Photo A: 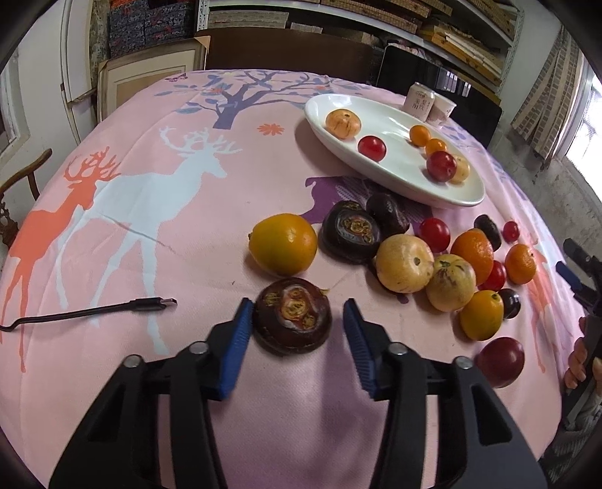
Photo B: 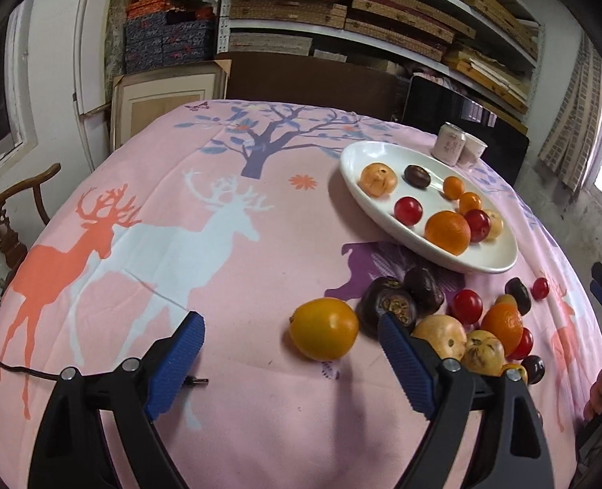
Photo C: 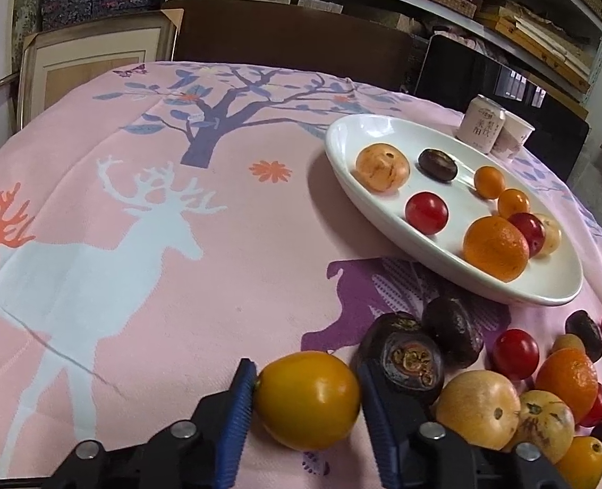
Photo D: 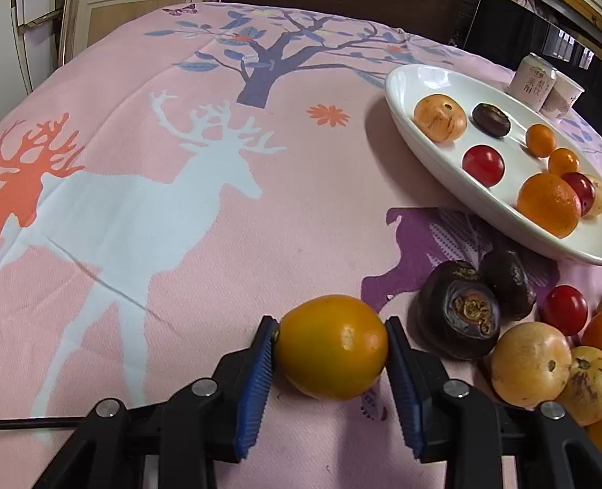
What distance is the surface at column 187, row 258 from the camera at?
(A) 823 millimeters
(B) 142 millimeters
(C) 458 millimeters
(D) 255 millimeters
(B) 142 millimeters
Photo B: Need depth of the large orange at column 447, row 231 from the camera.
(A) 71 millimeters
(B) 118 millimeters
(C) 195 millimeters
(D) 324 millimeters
(C) 195 millimeters
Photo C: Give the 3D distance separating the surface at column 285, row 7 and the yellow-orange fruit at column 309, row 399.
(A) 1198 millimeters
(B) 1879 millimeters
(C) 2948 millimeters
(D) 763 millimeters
(A) 1198 millimeters
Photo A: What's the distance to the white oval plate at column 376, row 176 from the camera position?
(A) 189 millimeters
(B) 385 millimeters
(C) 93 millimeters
(A) 189 millimeters
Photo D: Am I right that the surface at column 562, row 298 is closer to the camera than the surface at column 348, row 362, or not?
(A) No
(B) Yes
(A) No
